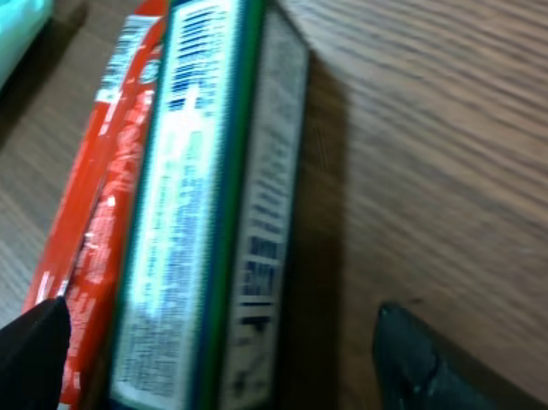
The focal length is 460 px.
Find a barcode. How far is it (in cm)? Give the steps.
Location: (138, 23)
Edges: (98, 100), (143, 16)
Size in the image = sqrt((143 - 98)^2 + (100 - 16)^2) = 95 px
Physical size ≈ 3.1 cm
Distance = focal length * physical size / size in the image = 460 * 3.1 / 95 = 15.0 cm
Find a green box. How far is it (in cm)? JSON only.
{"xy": [211, 225], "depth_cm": 8.5}
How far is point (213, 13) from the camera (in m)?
0.10
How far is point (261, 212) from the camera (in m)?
0.09
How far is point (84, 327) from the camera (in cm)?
12.5
